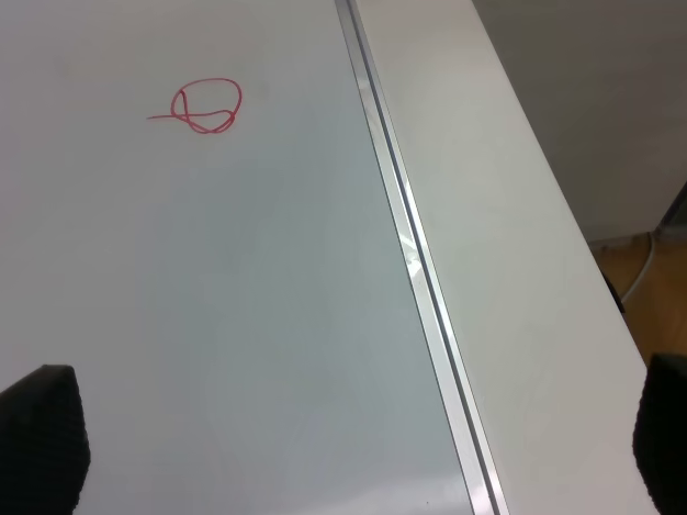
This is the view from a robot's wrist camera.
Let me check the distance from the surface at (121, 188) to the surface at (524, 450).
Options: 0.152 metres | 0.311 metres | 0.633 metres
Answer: 0.311 metres
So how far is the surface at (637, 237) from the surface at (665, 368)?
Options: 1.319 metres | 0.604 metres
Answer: 1.319 metres
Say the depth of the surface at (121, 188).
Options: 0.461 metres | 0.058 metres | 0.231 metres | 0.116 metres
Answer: 0.461 metres
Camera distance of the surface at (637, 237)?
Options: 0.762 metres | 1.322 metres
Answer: 1.322 metres
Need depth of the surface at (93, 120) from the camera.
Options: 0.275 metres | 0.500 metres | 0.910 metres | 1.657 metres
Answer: 0.500 metres
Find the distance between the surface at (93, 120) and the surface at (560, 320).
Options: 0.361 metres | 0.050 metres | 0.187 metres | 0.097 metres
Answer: 0.361 metres
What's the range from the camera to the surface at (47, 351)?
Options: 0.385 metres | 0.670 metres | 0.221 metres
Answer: 0.385 metres
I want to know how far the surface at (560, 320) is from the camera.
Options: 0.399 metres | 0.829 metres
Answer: 0.399 metres
